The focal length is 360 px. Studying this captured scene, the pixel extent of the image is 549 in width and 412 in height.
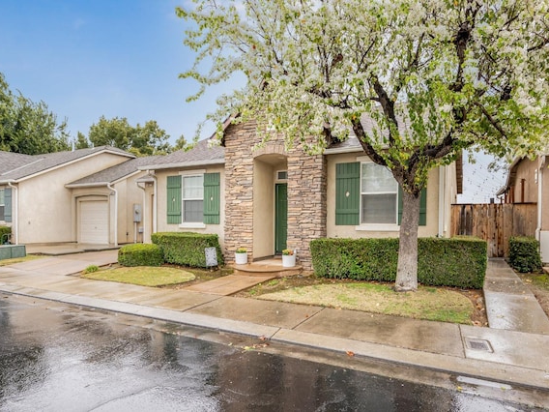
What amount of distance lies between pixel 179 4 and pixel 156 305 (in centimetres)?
580

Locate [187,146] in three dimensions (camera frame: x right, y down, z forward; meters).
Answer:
(-1.83, -1.26, 7.57)

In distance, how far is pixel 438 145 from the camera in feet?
21.4

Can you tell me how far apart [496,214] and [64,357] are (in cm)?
1266

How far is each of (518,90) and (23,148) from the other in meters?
35.6

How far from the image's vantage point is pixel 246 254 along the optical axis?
35.0ft

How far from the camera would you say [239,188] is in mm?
10957

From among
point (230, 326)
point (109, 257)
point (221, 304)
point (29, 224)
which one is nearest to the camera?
point (230, 326)

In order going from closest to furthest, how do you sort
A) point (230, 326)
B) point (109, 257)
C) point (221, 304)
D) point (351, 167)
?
1. point (230, 326)
2. point (221, 304)
3. point (351, 167)
4. point (109, 257)

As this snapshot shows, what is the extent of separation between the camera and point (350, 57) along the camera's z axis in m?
6.54

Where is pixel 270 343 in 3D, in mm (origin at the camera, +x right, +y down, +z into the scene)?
(-59, 1920, 4955)

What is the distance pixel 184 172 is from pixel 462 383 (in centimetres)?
1076

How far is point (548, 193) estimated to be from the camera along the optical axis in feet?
32.4

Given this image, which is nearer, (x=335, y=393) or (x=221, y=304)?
(x=335, y=393)

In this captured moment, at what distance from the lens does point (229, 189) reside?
439 inches

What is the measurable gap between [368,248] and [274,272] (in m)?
2.65

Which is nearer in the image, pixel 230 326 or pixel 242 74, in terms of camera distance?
pixel 230 326

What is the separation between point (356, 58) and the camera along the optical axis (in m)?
6.51

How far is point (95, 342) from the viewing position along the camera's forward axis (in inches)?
199

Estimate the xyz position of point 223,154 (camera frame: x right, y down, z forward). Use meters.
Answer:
(-1.71, -1.75, 12.05)

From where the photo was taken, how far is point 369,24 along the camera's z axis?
613 cm

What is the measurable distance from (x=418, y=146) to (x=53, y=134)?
3523 centimetres
